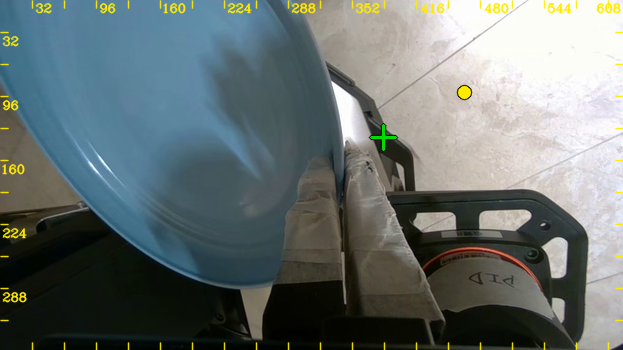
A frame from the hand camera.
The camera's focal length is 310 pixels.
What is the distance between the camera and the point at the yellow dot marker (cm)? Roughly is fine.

67 cm.

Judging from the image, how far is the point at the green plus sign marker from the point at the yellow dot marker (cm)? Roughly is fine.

26 cm.

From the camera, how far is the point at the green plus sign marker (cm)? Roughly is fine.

54 cm.

